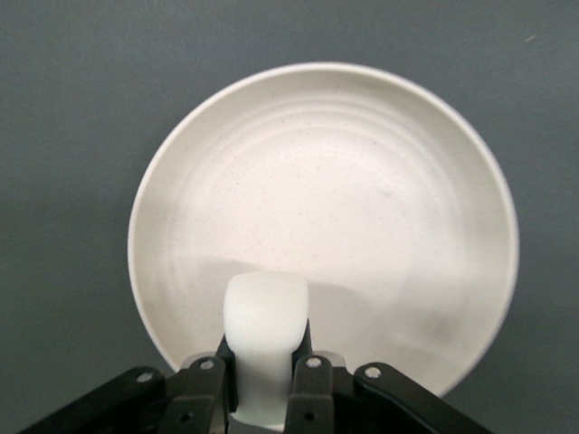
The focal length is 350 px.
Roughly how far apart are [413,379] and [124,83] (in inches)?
9.14

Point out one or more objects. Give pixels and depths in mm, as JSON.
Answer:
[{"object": "bun", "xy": [263, 330], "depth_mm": 127}]

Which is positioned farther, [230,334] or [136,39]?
[136,39]

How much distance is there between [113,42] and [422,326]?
9.35 inches

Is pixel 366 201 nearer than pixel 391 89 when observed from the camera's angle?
No

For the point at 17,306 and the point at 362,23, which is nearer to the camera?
the point at 362,23

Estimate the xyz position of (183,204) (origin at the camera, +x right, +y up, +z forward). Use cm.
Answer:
(-6.1, 0.9, 19.4)

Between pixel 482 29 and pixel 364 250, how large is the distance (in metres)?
0.133

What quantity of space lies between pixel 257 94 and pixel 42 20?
0.127 m

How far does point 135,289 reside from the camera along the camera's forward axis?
0.187m

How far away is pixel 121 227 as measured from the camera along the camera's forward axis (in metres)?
0.212

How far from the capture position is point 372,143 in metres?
0.192

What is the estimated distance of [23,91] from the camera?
19.7 centimetres

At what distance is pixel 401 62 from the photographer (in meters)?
0.187

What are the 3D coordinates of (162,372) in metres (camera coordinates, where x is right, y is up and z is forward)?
(-0.085, -0.099, 0.227)

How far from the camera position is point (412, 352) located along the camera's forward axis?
20.3 cm

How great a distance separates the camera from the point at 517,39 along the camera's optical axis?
183 mm

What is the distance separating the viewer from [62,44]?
0.192 m
